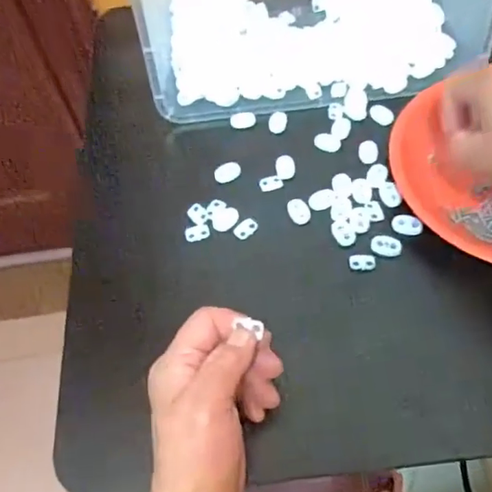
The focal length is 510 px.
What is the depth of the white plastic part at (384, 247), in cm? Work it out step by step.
Endpoints: (370, 246), (402, 246)
Real size ≈ 2.4 cm
Size in pixels = 402 - 370 = 32 px
Depth = focal length × real size / size in pixels = 510 × 2.4 / 32 = 38.2 cm
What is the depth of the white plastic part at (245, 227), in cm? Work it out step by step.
Endpoints: (237, 237), (254, 220)
Real size ≈ 2.0 cm
Size in pixels = √((254 - 237)² + (237 - 220)²) = 24 px
Depth = focal length × real size / size in pixels = 510 × 2.0 / 24 = 42.5 cm
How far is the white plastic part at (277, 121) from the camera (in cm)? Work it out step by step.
Endpoints: (277, 111), (277, 134)
Real size ≈ 2.1 cm
Size in pixels = 134 - 111 = 23 px
Depth = focal length × real size / size in pixels = 510 × 2.1 / 23 = 46.6 cm
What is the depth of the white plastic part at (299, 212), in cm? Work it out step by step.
Endpoints: (298, 198), (298, 225)
Real size ≈ 2.1 cm
Size in pixels = 225 - 198 = 27 px
Depth = focal length × real size / size in pixels = 510 × 2.1 / 27 = 39.7 cm
